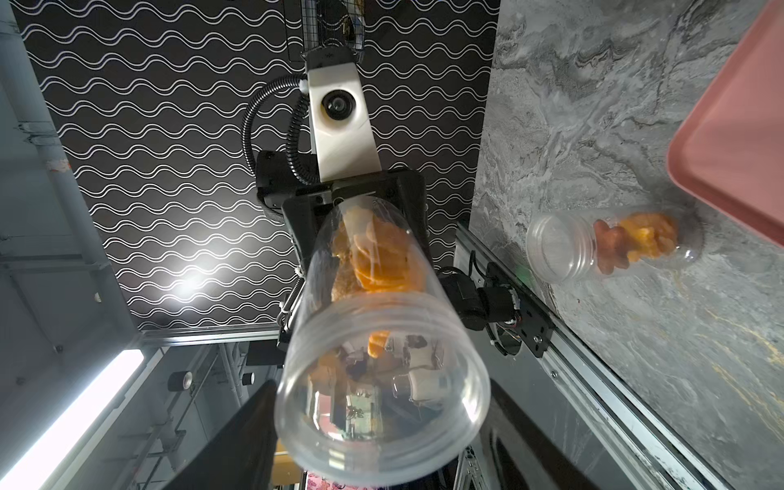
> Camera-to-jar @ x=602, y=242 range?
approx. 25.8 cm
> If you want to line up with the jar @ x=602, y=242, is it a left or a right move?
right
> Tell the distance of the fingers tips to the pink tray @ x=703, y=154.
approx. 34.1 cm
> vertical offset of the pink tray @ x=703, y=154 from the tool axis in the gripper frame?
4.3 cm up
